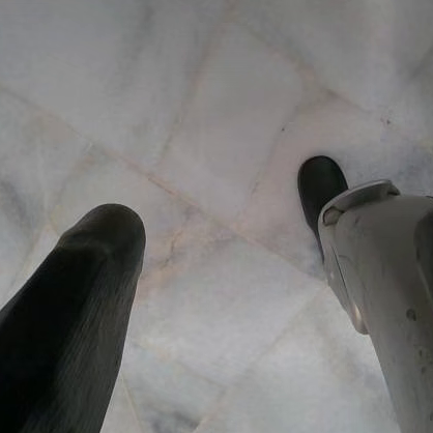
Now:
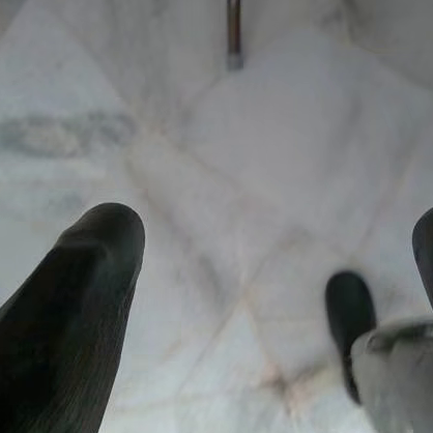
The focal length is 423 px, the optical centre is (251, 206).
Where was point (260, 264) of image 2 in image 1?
[62, 185]
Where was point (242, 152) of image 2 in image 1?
[33, 69]
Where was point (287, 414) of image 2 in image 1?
hidden
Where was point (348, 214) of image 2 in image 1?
[145, 130]
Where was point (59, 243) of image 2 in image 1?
on the gripper
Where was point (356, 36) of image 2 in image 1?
out of view
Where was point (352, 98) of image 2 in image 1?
[143, 4]
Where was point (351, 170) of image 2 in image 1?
[146, 83]
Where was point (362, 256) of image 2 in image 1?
[160, 172]
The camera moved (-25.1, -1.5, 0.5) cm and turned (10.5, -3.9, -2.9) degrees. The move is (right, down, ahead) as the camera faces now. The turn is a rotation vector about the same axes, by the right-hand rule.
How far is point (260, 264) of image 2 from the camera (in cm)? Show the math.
In image 1: (62, 185)
Lens distortion: small
Corrected for the turn = (62, 185) rotated by (-10.5, 3.9, 2.9) degrees = (94, 254)
Shift in x = 94 - 260 = -166 px
Pixels from centre = 94 - 251 = -157 px
Depth = (focal length * move right - pixels from centre * move ahead) / shift = (423 * (-25.1) - (-157) * 0.5) / (-166) = (-10617.3 - (-78.5)) / (-166) = -10538.8 / (-166) = 63.5 cm
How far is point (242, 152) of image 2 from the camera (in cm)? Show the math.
In image 1: (33, 69)
Lens distortion: small
Corrected for the turn = (33, 69) rotated by (-10.5, 3.9, 2.9) degrees = (81, 144)
Shift in x = 81 - 242 = -161 px
Pixels from centre = 81 - 251 = -170 px
Depth = (focal length * move right - pixels from centre * move ahead) / shift = (423 * (-25.1) - (-170) * 0.5) / (-161) = (-10617.3 - (-85)) / (-161) = -10532.3 / (-161) = 65.4 cm
